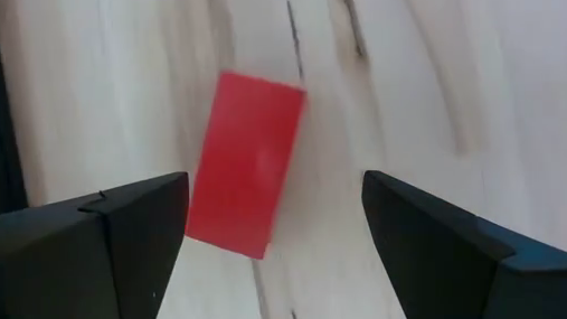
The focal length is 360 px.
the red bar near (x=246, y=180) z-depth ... 4.9 in.
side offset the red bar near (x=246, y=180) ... Left 0.3 in.
